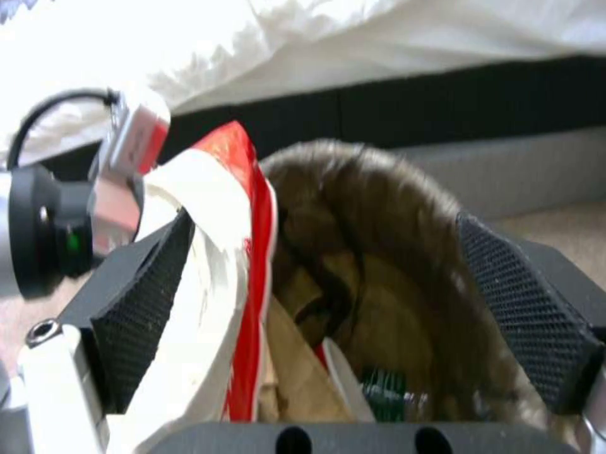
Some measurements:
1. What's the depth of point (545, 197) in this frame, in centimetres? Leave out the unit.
73.6
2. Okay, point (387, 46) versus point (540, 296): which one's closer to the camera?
point (540, 296)
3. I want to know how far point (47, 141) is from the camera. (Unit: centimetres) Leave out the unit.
74.3
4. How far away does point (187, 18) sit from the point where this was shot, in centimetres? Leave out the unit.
55.9
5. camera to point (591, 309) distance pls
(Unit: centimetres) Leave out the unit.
7.3
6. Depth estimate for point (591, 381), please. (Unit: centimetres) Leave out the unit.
7.1
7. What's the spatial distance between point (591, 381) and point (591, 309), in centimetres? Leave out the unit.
1.3
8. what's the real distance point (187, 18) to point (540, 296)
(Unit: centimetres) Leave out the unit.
63.1
